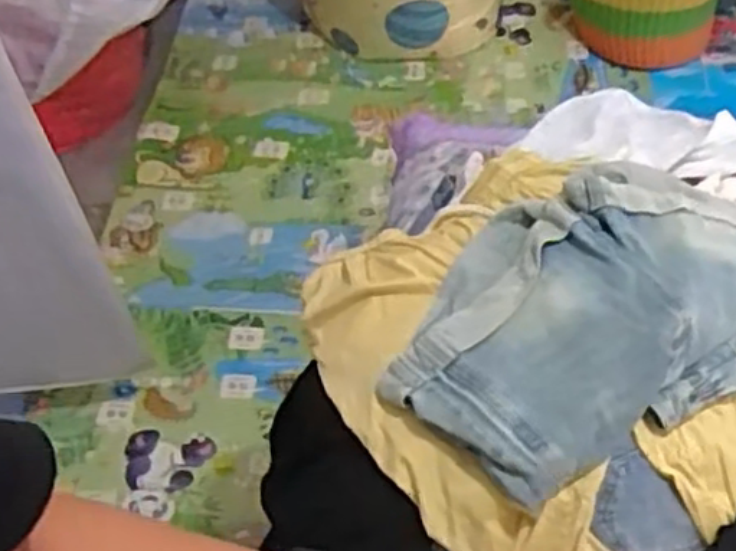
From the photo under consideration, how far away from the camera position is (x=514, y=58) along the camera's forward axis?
203.2 cm

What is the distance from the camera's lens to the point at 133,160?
6.644 ft

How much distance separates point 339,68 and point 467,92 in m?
0.305

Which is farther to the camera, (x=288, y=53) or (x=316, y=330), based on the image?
(x=288, y=53)

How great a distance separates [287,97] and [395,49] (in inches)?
10.61

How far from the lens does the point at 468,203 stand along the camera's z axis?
3.222ft

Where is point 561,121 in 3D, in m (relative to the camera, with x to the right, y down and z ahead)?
(0.232, -0.185, 1.085)

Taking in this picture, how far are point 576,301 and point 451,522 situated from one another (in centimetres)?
23.4

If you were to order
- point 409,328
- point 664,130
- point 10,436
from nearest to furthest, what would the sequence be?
point 10,436
point 409,328
point 664,130

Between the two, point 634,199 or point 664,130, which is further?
point 664,130

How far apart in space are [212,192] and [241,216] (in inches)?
3.54

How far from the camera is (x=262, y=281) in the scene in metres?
1.834

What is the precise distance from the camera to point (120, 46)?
1942 mm

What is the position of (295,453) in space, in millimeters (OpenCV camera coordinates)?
(-73, 182, 925)

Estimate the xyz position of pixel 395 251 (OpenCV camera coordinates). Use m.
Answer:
(0.030, -0.026, 0.967)

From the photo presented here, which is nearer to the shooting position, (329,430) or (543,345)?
(543,345)

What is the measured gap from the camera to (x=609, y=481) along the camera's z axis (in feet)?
2.603

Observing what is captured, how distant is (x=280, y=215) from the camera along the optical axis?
1.927 metres

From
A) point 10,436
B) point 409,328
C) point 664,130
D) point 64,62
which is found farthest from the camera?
point 64,62

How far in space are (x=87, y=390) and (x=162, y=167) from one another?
0.548 metres

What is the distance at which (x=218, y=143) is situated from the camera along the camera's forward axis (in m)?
2.060

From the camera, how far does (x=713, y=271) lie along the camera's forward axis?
32.88 inches

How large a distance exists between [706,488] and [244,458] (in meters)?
0.948
